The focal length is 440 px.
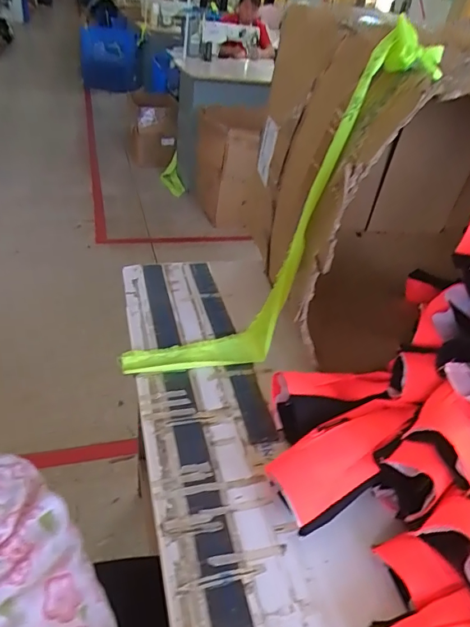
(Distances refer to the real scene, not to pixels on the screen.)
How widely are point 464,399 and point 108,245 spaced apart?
203.5cm

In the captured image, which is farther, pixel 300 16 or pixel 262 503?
pixel 300 16

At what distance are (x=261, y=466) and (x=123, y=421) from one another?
108.9 centimetres

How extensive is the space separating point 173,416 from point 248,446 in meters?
0.107

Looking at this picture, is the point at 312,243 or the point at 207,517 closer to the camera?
the point at 207,517

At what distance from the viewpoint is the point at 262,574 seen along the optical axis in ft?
1.460

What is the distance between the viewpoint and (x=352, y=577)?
45.2cm

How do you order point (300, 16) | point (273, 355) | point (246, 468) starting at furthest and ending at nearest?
point (300, 16)
point (273, 355)
point (246, 468)

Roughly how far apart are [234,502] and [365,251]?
0.788 m

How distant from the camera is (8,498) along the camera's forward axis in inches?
11.77

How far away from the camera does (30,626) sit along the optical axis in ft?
0.890

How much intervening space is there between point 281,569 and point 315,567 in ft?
0.115

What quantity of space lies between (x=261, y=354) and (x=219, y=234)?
195.6 centimetres

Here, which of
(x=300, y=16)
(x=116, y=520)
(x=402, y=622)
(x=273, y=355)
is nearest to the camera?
(x=402, y=622)

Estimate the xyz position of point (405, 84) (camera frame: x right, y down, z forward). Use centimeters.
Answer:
(17.4, -23.3, 45.4)

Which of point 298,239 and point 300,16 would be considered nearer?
point 298,239

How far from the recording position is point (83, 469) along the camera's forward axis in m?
1.321

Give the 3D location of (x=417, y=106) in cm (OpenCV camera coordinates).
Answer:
(17.1, -19.3, 41.6)

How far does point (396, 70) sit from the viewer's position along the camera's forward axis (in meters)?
0.464

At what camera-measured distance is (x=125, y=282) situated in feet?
2.732

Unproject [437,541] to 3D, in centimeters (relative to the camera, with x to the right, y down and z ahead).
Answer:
(19.9, 22.4, 43.7)

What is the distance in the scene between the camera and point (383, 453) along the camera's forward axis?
19.16 inches

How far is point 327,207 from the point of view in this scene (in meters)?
0.522
